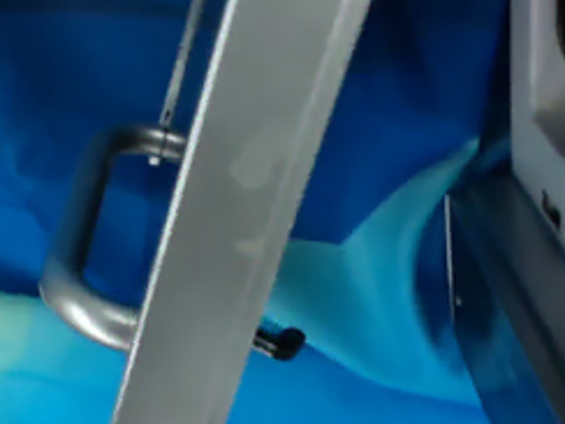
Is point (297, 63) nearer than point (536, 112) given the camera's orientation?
Yes

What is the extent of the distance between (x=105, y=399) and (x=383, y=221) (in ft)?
0.588

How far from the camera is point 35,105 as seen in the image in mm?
496

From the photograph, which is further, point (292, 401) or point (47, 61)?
point (292, 401)

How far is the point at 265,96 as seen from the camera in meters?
0.231

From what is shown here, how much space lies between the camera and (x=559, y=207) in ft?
1.424

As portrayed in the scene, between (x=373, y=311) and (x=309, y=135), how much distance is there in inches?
11.90

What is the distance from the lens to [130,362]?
25.8 cm

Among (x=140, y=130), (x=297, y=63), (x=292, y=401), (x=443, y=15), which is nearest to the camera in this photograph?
(x=297, y=63)

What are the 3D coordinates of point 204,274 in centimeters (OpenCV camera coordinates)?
(-1.8, 1.5, 24.8)

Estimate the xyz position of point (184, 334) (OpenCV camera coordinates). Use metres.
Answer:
(-0.024, 0.030, 0.254)

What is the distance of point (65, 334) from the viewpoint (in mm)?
537

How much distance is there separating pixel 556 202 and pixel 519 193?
0.160 feet

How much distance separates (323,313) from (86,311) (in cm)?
24.3

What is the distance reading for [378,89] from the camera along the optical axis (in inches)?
19.73

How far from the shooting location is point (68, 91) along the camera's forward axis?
49.7 centimetres

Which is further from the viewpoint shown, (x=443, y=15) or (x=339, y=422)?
(x=339, y=422)

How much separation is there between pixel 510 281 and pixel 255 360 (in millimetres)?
172

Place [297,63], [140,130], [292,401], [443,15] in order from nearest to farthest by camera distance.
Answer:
[297,63] < [140,130] < [443,15] < [292,401]

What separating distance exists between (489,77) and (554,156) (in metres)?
0.076

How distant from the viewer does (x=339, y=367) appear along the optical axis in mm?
551

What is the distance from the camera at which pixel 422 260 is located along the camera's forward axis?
1.701 ft

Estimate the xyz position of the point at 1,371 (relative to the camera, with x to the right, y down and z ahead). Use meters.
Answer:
(-0.152, 0.087, 0.554)
